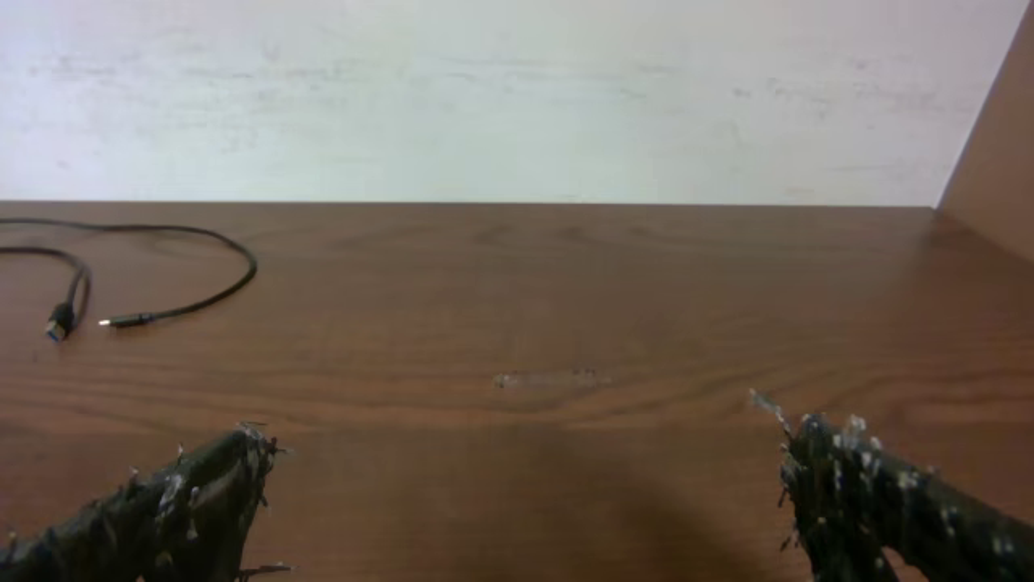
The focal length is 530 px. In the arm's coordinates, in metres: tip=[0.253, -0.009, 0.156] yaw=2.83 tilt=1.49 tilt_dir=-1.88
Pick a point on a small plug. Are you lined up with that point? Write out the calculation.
Small plug: at (62, 317)
Where the gripper would land if lowered straight down: below the picture
Gap right in the picture ≈ -0.339 m
Gap up in the picture ≈ 0.260 m
Picture right, in the arm's axes = (cos(yaw), sin(yaw)) = (cos(2.83), sin(2.83)) = (-0.952, 0.307)
Picture up, in the arm's axes = (-sin(yaw), cos(yaw)) = (-0.307, -0.952)
Move = gap right * picture right + gap up * picture up = -0.339 * (-0.952, 0.307) + 0.260 * (-0.307, -0.952) = (0.243, -0.352) m
Target = tip + move = (0.253, -0.009) + (0.243, -0.352) = (0.496, -0.361) m
Distance to move = sqrt(0.243^2 + (-0.352)^2) = 0.428 m
Lined up (within 0.02 m)? 0.428 >= 0.02, so no
